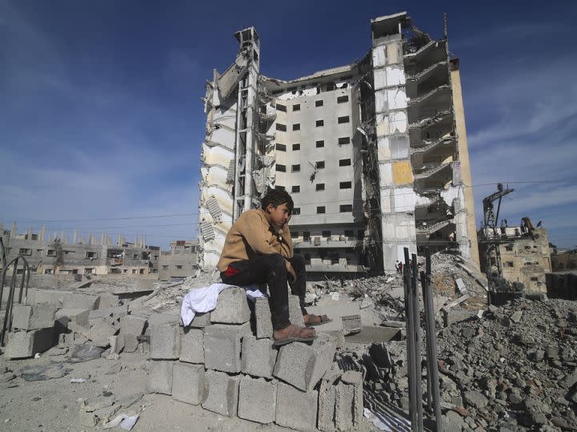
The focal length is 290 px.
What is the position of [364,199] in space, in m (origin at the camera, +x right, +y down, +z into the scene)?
(7.45, -1.65, 28.64)

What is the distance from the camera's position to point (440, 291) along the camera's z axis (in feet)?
63.4

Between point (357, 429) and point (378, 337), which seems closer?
point (357, 429)

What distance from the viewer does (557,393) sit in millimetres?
4228

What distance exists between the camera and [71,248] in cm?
4075

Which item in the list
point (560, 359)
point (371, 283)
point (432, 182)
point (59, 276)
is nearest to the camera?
point (560, 359)

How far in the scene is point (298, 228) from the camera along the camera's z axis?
1260 inches

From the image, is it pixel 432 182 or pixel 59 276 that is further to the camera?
pixel 59 276

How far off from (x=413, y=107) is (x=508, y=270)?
87.7 feet

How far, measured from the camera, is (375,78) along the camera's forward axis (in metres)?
27.5

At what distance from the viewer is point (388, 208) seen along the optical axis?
2574 centimetres

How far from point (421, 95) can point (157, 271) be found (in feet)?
149

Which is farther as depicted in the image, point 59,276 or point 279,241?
point 59,276

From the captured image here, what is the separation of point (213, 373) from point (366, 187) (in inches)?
1046

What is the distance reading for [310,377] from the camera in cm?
364

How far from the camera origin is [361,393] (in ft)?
12.1

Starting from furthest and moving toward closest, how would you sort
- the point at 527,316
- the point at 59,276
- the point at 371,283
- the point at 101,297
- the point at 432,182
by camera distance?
the point at 59,276, the point at 432,182, the point at 371,283, the point at 101,297, the point at 527,316

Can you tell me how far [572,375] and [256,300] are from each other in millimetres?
4784

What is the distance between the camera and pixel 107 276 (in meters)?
39.6

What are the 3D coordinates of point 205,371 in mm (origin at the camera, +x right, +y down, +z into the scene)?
(-1252, 2334, 4360)

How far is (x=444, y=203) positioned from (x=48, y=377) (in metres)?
27.2

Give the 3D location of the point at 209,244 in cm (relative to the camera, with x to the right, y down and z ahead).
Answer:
(-757, 278, 2800)

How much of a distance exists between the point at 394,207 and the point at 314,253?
9.65 meters
